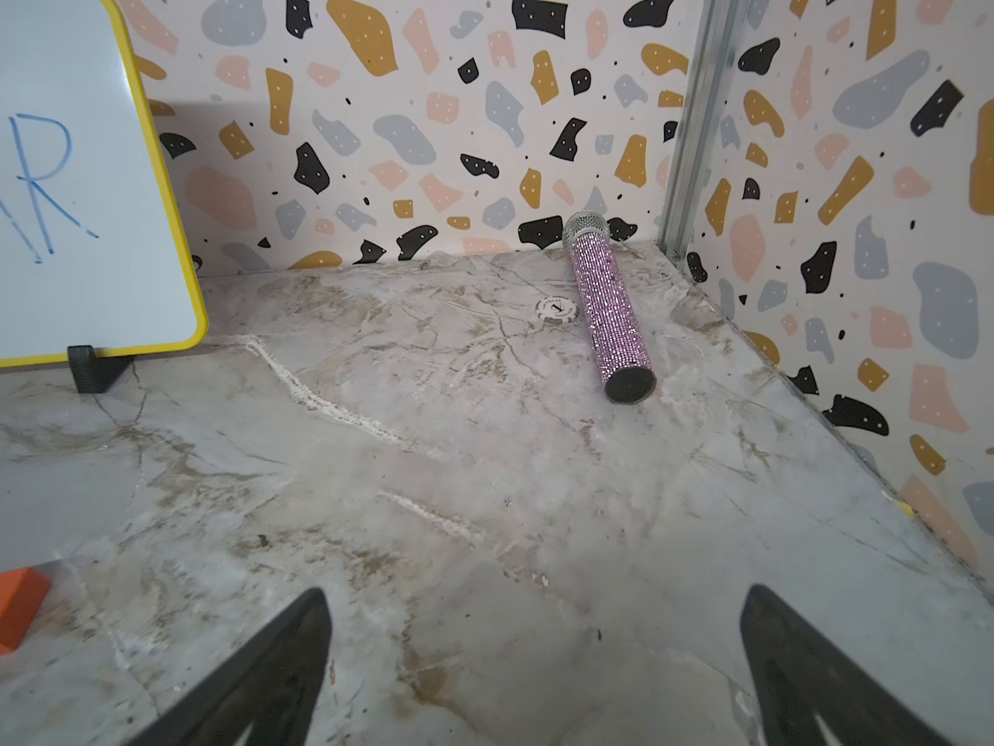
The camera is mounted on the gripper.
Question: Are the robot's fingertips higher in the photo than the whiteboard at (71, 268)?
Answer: No.

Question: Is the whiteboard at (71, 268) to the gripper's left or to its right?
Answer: Left.

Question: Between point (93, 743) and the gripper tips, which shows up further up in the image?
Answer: The gripper tips.

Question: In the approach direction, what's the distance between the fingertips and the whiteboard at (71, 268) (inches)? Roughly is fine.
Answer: Roughly 8 inches.

